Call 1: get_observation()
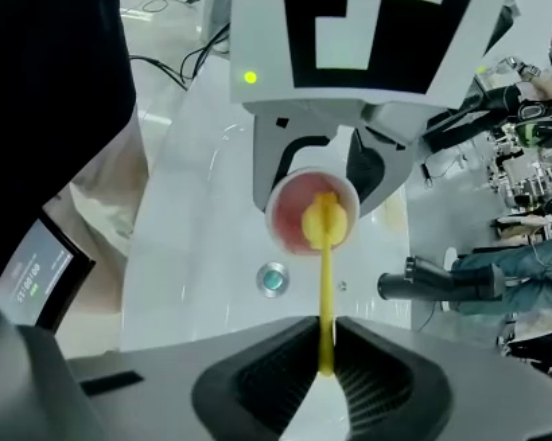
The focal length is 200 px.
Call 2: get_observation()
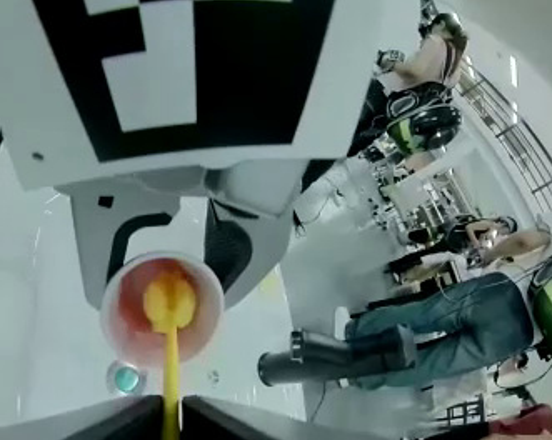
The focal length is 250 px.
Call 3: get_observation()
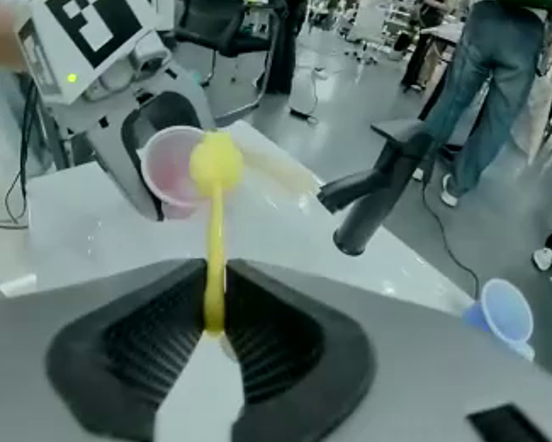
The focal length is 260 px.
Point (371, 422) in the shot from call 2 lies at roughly 151.4 centimeters from the camera.
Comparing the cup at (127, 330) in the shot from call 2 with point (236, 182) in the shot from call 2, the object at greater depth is the cup at (127, 330) in the shot from call 2.
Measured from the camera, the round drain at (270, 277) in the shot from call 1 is 24.9 centimeters away.
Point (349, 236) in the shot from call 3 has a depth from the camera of 34.0 centimeters.
